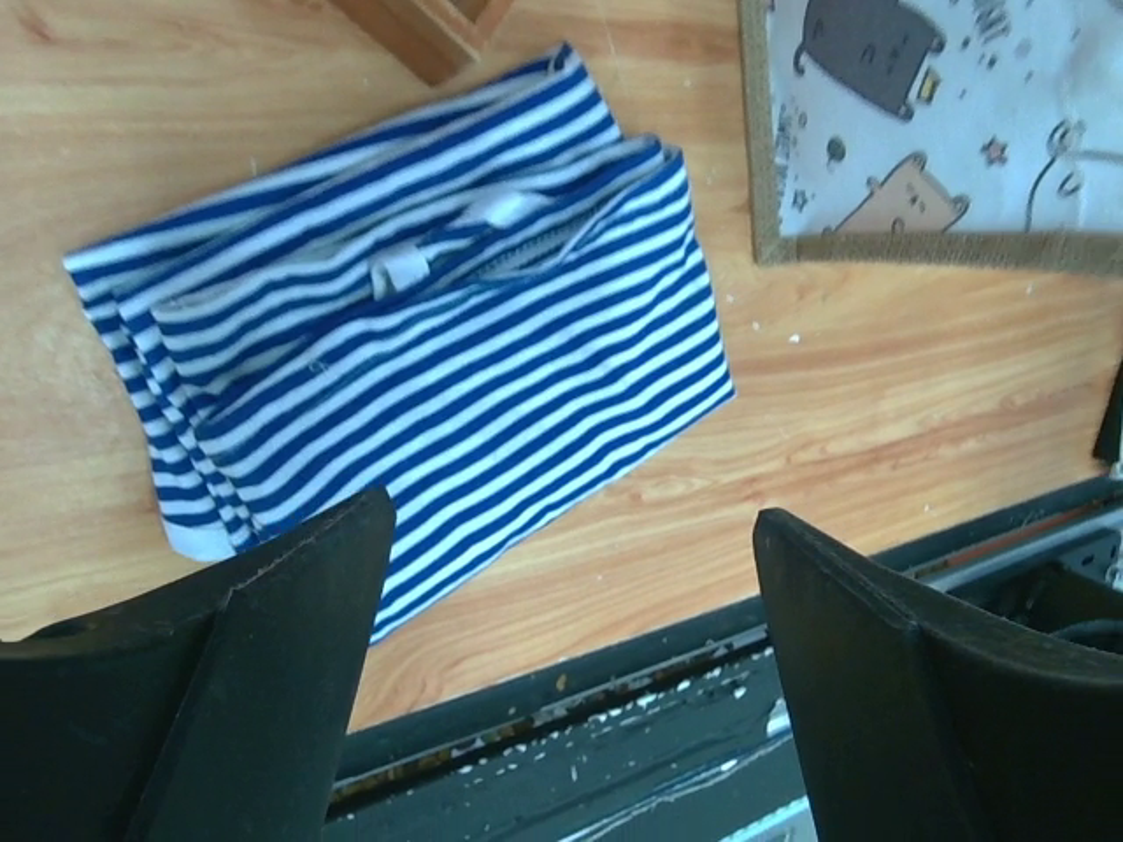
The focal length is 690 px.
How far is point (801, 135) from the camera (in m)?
0.284
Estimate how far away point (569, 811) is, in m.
0.345
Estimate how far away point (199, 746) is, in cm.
7.5
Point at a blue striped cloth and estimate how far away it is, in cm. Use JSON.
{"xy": [420, 334], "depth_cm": 23.9}
